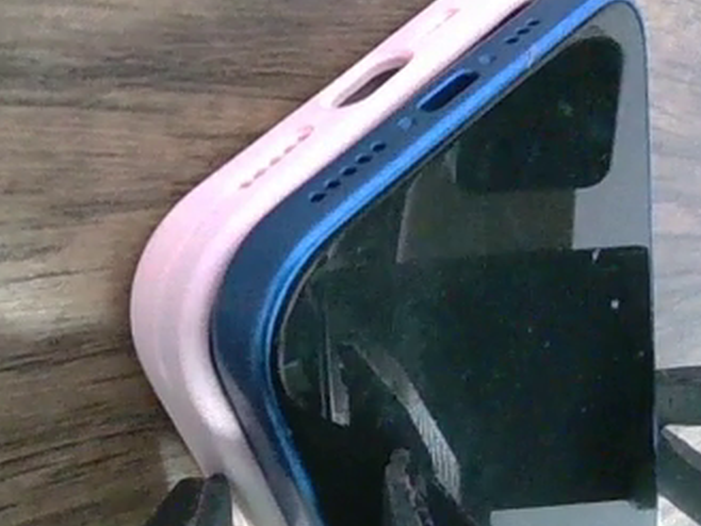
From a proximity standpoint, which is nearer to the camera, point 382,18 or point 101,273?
point 101,273

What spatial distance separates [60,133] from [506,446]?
0.229 feet

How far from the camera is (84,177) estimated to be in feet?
0.26

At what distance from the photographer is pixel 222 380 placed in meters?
0.08

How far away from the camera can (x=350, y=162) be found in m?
0.09

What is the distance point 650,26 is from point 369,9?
0.08 m

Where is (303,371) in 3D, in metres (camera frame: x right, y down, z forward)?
(-0.005, 0.011, 0.082)

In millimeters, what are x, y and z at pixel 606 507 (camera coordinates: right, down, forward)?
(41, 40, 140)

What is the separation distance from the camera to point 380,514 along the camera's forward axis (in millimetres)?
94

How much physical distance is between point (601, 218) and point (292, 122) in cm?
4.6

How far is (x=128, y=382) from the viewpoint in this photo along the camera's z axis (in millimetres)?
90

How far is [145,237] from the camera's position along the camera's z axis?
87 mm

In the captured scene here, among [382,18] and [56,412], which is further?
[382,18]

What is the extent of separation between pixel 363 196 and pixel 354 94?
0.02 metres

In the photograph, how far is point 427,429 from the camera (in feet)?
0.32

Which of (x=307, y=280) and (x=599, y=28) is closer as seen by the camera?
(x=307, y=280)

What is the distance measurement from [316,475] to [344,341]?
1.4cm

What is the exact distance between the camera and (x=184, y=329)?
8.1 centimetres

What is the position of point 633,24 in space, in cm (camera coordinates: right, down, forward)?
(3.6, -3.0, 10.5)

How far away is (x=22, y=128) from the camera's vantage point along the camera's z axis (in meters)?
0.07

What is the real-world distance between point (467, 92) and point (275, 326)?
34mm
